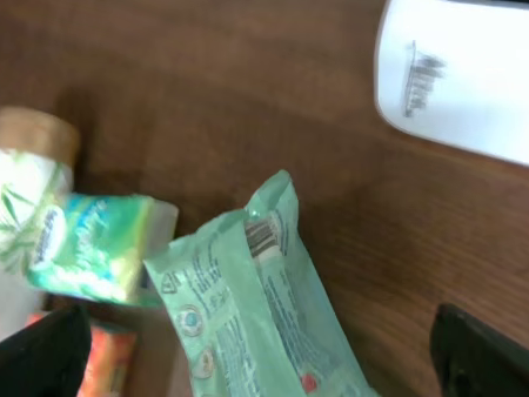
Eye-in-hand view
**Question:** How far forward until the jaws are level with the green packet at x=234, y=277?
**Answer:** 4.2 cm

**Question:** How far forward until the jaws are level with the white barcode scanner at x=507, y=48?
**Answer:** 6.2 cm

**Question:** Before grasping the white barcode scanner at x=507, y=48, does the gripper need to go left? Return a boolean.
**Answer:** false

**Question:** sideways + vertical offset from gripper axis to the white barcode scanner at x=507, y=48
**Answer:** 8.3 cm to the right / 6.0 cm up

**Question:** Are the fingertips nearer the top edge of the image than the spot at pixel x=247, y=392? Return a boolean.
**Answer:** true

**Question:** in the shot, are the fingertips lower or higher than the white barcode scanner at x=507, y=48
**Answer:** lower

